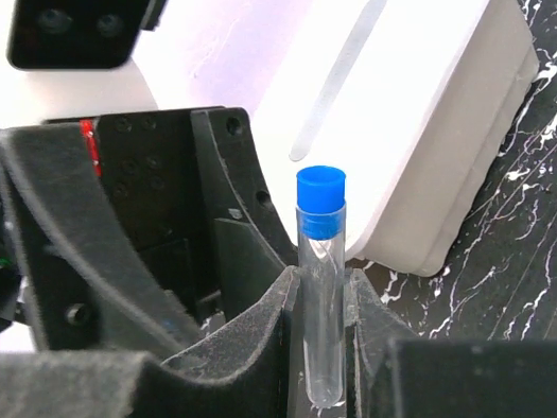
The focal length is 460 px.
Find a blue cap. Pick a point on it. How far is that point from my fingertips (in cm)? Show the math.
Where the fingertips would meet: at (323, 277), depth: about 14.9 cm
Blue cap: at (319, 178), depth: about 11.5 cm
Forward = object depth - fingertip depth = 11.5 - 14.9 = -3.4 cm
Right of the fingertips: about 0.1 cm
Down from the fingertips: about -2.9 cm
Straight-line distance = sqrt(forward^2 + right^2 + down^2) = sqrt((-3.4)^2 + 0.1^2 + (-2.9)^2) = 4.5 cm
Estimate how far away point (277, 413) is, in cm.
8.3
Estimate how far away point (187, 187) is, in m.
0.186
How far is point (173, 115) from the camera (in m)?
0.178
